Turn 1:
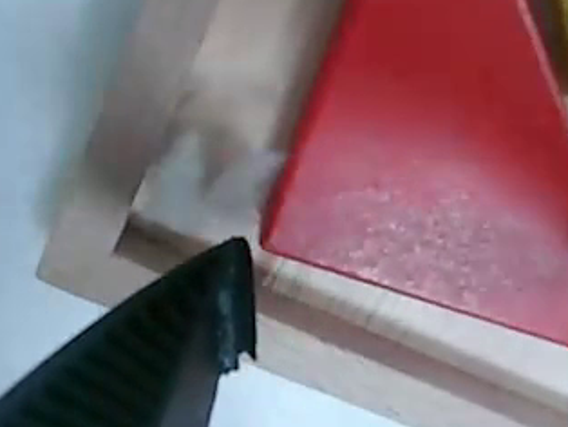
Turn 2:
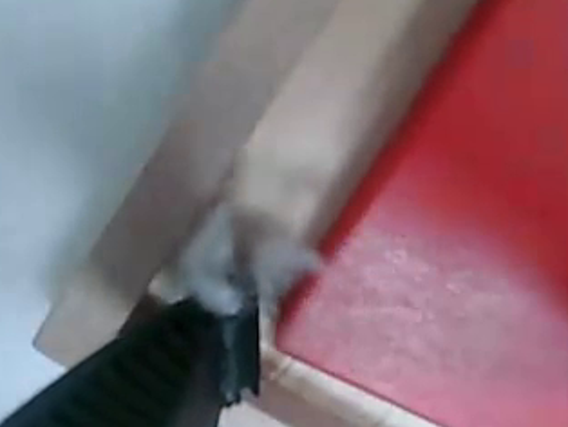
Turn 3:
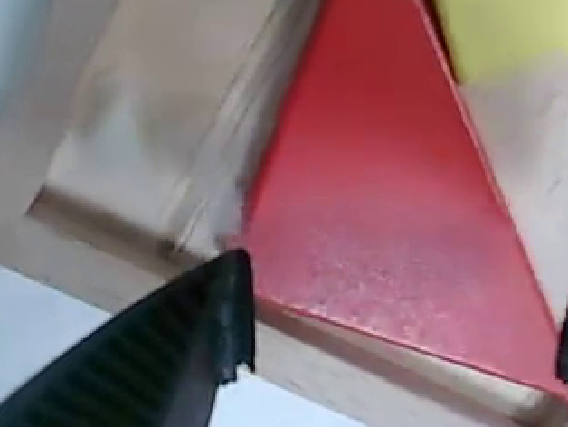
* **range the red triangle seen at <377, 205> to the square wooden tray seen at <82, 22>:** 0.06 m.
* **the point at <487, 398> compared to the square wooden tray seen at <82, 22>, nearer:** The square wooden tray seen at <82, 22>.
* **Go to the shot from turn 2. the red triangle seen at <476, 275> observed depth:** 0.12 m.
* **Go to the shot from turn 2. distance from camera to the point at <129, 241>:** 0.12 m.
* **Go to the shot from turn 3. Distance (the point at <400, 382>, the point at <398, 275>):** 0.02 m.
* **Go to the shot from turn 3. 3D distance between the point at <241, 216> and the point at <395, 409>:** 0.05 m.
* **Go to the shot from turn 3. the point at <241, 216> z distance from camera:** 0.15 m.
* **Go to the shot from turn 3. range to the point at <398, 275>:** 0.15 m.
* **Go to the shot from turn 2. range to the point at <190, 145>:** 0.11 m.
